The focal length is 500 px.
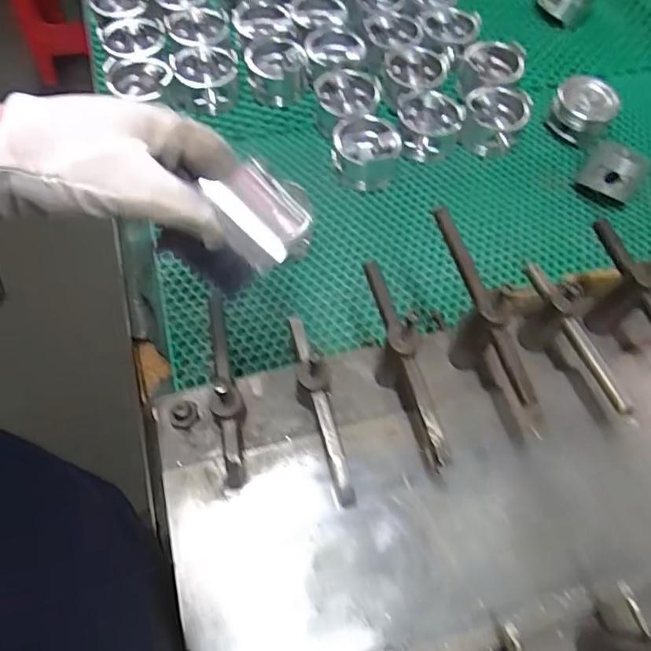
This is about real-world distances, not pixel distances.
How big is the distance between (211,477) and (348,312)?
0.851 ft

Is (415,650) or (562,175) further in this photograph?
(562,175)

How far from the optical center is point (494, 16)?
85.0 cm

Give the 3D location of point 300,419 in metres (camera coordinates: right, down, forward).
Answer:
(-0.018, 0.067, 0.360)

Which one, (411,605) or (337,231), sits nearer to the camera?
(411,605)

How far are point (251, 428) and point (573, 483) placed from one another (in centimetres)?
22.3

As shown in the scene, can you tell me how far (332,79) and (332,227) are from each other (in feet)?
0.674

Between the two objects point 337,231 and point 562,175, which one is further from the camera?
point 562,175

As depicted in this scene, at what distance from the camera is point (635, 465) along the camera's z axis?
35.2cm

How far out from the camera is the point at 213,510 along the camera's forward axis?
31.9 cm

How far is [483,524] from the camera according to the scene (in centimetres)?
32.2

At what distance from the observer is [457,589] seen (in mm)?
304

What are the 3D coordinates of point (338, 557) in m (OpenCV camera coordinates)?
(0.008, 0.142, 0.309)

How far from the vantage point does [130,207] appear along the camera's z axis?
0.788 ft

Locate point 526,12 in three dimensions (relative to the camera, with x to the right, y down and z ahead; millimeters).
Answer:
(333, -520, 835)

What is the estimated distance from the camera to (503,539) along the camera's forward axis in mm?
319

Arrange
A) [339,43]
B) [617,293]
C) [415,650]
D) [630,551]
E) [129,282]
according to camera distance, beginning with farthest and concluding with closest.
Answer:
[339,43]
[129,282]
[617,293]
[630,551]
[415,650]

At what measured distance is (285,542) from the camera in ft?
1.021

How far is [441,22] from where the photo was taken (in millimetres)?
743

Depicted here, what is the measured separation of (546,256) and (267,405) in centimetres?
40.4

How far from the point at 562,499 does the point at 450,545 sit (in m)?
0.083

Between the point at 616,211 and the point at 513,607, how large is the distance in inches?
20.20

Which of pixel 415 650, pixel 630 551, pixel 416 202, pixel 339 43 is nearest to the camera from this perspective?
pixel 415 650
